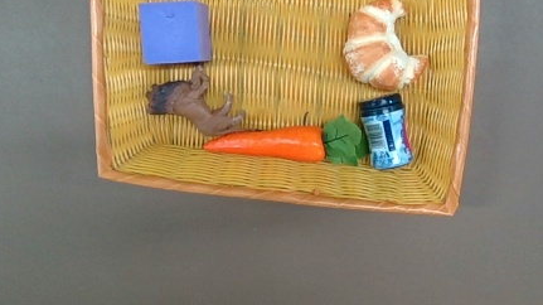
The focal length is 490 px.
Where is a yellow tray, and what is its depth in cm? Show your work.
Position in the image: (466, 82)
Opposite edges: (91, 43), (474, 78)
Apparent size = √((474 - 91)² + (78 - 43)²) = 385 px
True size ≈ 39.9 cm
Distance from the camera = focal length · true size / apparent size = 490 · 39.9 / 385 = 50.8 cm
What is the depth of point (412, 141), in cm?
58.7
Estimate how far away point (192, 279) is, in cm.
61.4
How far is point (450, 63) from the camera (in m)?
0.537
